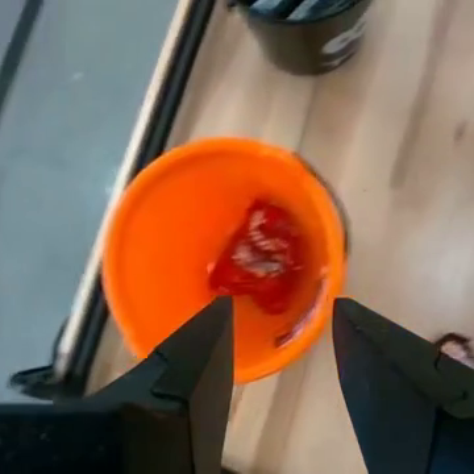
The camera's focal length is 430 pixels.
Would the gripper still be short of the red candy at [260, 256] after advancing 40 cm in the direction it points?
No
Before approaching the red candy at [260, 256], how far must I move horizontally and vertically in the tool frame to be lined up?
Right: 0.1 cm, down: 8.8 cm
